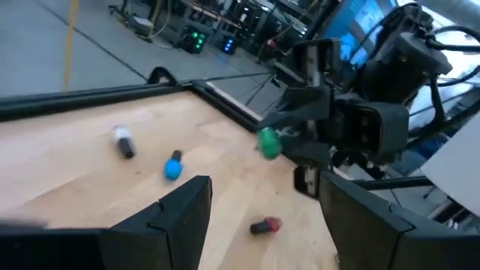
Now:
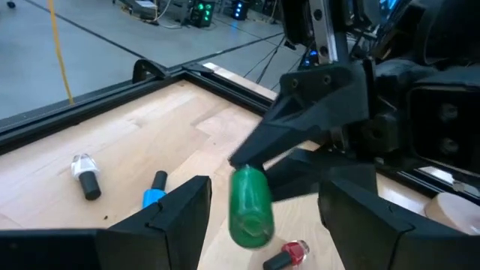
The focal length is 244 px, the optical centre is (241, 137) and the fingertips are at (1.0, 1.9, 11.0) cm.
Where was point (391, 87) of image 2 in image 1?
[342, 105]
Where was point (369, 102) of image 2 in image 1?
[330, 110]
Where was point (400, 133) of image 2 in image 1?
[344, 129]
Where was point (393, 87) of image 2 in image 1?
[343, 105]
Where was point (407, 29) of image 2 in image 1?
[358, 75]
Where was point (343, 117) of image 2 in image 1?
[316, 115]
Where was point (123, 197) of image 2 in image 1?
[149, 162]
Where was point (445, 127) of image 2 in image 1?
[363, 129]
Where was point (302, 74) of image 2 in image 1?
[300, 90]
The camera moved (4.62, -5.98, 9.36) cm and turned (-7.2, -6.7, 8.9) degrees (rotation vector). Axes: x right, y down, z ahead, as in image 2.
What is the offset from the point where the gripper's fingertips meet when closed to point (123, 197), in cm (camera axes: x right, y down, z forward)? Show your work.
Same point in image 1: (149, 162)
Lens distortion: small
Corrected for the turn = (149, 162) rotated by (7.2, 6.7, -8.9) degrees = (183, 142)
Disparity in x = 183 − 123 = 60 px
Pixels from centre = 183 − 241 = -58 px
Depth = (focal length × move right − pixels from centre × move ahead) ÷ disparity = (244 × 4.62 − (-58) × 9.36) ÷ 60 = (1127.28 − (-542.88)) ÷ 60 = 1670.16 ÷ 60 = 27.8 cm
Right of the camera ≈ -13.6 cm
Down from the camera ≈ 6.9 cm
Offset = (right, down, depth) − fingertips = (-13.6, 6.9, 27.8) − (1.0, 1.9, 11.0) = (-14.6, 5.0, 16.8) cm
Between the fingers? no
